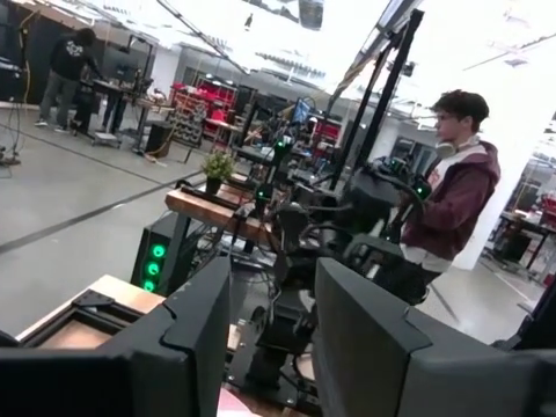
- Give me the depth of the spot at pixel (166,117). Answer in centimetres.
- Roughly 577.9cm
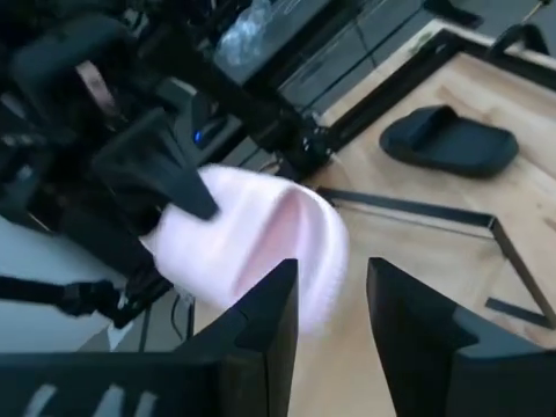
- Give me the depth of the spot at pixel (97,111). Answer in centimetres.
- Roughly 22.5cm
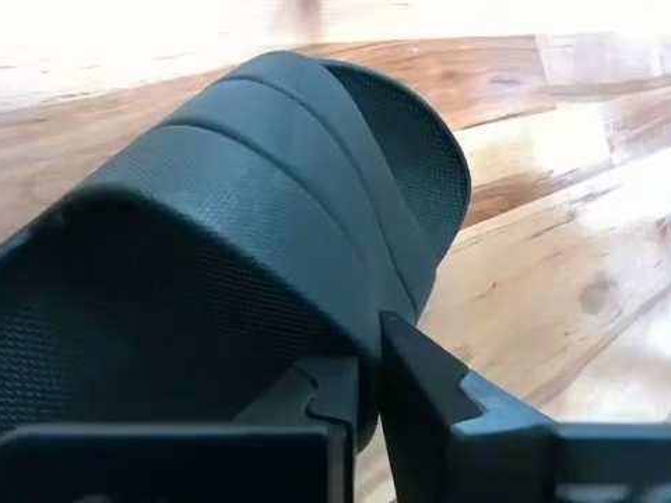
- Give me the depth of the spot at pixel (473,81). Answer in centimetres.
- Roughly 22.8cm
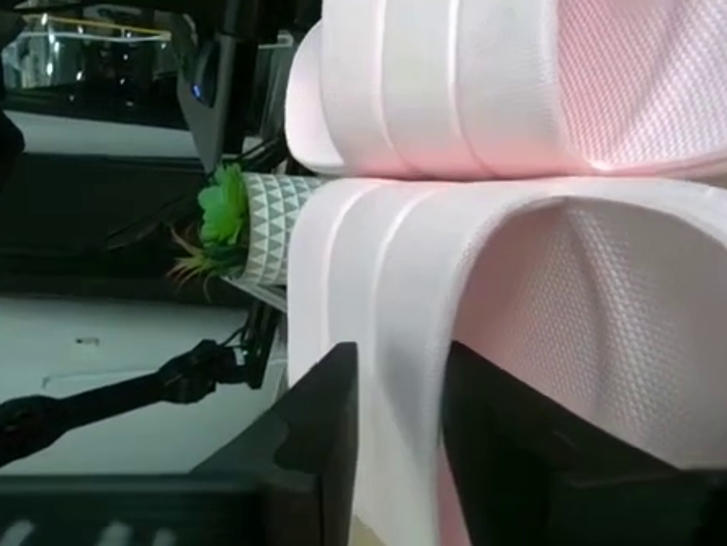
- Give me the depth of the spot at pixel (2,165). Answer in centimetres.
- Roughly 25.4cm
